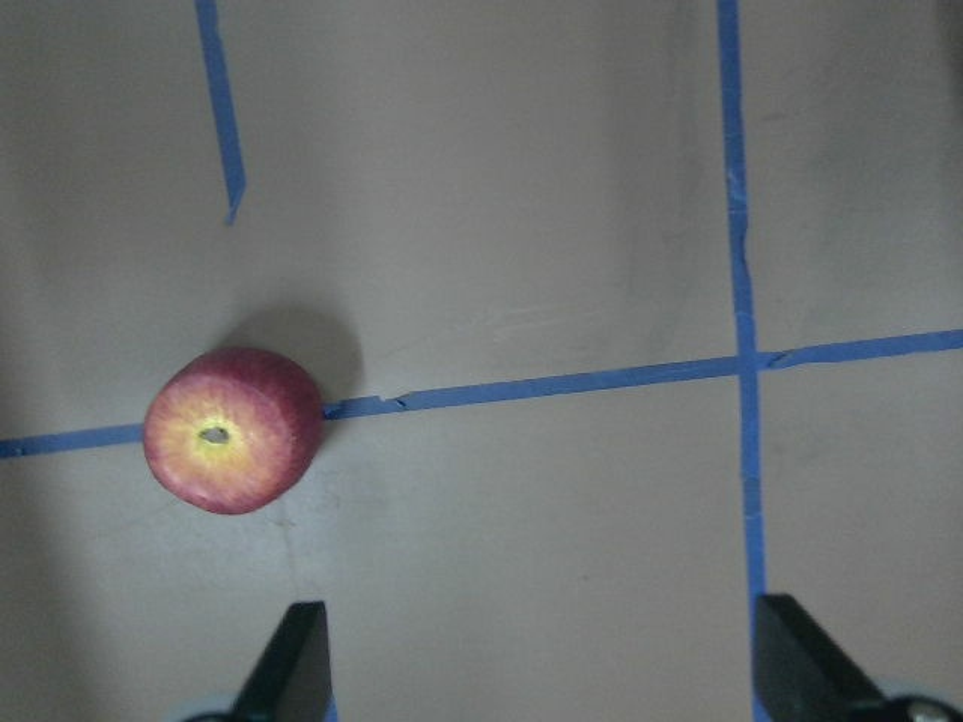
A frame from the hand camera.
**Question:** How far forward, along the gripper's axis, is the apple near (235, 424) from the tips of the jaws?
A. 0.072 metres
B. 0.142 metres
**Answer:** B. 0.142 metres

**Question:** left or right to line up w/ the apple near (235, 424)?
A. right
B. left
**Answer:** B. left

